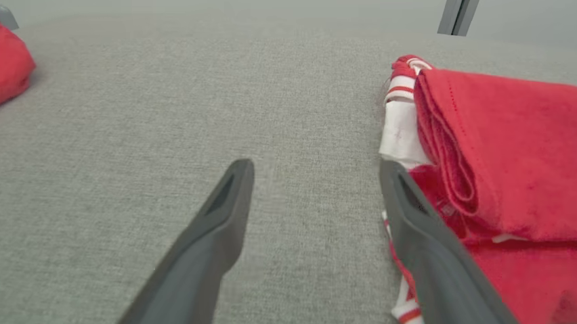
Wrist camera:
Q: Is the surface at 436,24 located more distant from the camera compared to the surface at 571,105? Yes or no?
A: yes
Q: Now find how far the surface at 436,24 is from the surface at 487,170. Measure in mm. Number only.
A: 617
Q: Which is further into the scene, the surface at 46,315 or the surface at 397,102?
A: surface at 397,102
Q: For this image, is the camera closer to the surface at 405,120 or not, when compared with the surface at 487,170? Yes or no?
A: no
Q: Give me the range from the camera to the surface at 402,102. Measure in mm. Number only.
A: 196
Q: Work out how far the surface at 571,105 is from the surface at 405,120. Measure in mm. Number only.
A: 88
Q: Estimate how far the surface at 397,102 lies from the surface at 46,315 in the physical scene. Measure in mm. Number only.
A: 203
